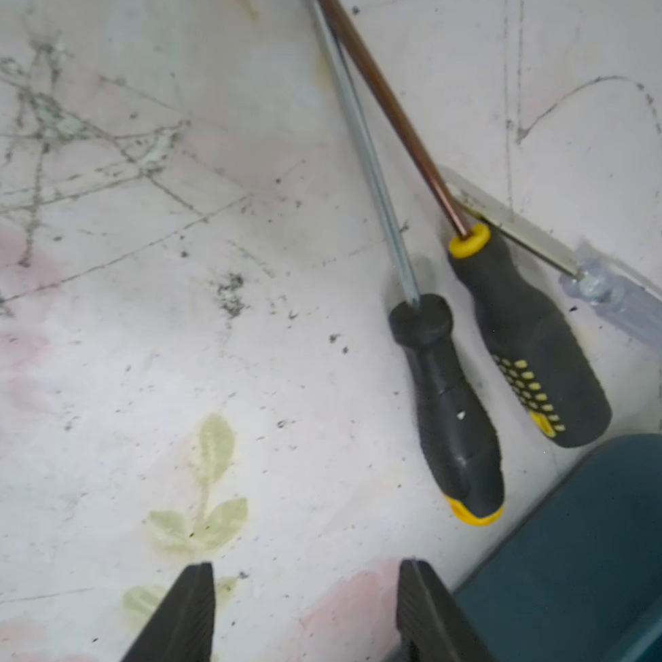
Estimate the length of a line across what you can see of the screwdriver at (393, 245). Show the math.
Real span ≈ 17.2 cm
Endpoints: (313, 3), (486, 524)
Apparent span = √((486 − 313)² + (524 − 3)²) = 549 px
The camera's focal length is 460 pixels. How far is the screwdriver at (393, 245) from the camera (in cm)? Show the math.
Distance from the camera = focal length × real span ÷ apparent span = 460 × 17.2 ÷ 549 = 14.4 cm
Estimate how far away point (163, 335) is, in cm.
14.4
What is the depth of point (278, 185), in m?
0.141
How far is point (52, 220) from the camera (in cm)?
12.7
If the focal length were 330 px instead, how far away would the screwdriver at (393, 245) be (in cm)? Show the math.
Distance from the camera = focal length × real span ÷ apparent span = 330 × 17.2 ÷ 549 = 10.3 cm
